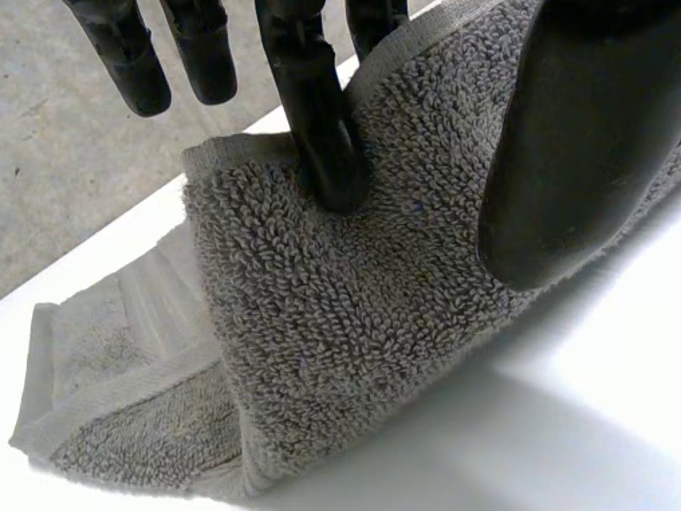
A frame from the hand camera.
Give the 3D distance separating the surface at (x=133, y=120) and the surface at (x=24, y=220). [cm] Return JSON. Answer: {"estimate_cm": 16.3}
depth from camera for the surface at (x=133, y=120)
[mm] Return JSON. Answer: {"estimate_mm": 633}
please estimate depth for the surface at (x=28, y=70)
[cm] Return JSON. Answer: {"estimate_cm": 57.2}
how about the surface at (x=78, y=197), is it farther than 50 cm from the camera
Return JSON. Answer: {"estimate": true}
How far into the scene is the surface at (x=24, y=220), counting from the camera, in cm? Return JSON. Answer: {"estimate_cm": 59.5}
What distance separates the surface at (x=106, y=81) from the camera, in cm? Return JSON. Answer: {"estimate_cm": 61.1}
